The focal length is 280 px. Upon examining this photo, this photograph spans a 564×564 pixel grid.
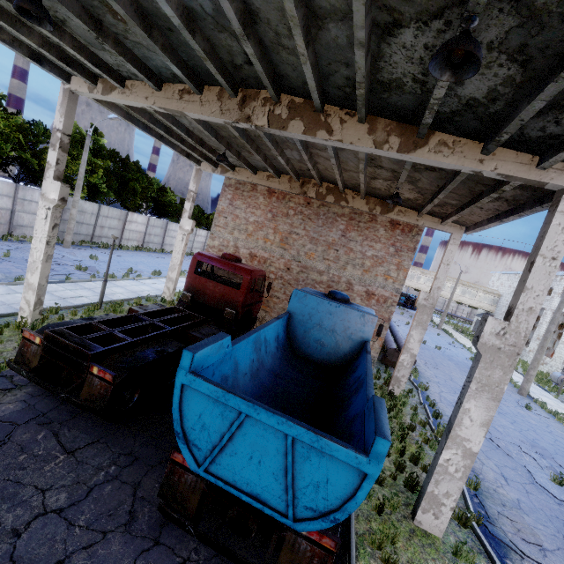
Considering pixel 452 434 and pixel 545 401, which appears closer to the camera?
pixel 452 434

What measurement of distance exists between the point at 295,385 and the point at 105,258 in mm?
21008

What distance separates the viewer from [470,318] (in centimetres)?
6656

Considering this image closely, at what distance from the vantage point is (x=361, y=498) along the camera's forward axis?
10.8ft

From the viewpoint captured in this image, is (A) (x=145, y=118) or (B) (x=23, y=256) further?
(B) (x=23, y=256)

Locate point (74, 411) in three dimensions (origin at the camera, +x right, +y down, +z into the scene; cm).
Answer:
(-479, 298, 651)

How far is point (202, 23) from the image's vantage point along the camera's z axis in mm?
5148

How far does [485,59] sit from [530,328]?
15.6ft

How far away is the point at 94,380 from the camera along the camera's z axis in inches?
238

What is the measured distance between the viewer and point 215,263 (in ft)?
38.4

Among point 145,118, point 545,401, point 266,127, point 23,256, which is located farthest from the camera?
point 545,401

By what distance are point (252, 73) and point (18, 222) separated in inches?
874

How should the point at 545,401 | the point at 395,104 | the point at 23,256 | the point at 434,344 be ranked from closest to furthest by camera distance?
1. the point at 395,104
2. the point at 23,256
3. the point at 545,401
4. the point at 434,344

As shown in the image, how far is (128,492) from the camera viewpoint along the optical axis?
509 cm

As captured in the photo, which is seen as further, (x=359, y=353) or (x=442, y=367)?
(x=442, y=367)

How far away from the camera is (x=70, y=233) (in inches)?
839

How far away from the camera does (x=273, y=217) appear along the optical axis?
14922 millimetres

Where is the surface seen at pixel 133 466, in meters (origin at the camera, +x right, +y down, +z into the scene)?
(-2.95, 3.67, 5.60)

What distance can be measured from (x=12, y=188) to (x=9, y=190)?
27 cm

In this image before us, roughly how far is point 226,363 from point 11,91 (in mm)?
115190

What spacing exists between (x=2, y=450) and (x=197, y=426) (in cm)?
417

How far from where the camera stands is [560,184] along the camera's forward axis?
17.3ft

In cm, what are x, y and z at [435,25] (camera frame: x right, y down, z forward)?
(198, -331, 363)
